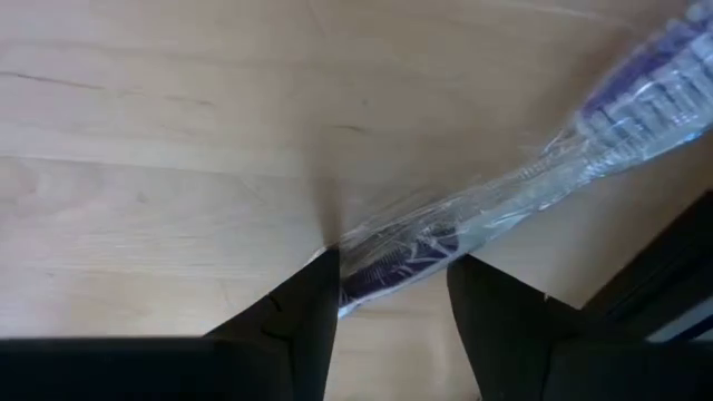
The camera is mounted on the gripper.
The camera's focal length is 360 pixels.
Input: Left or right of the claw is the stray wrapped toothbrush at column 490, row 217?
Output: I'd say right.
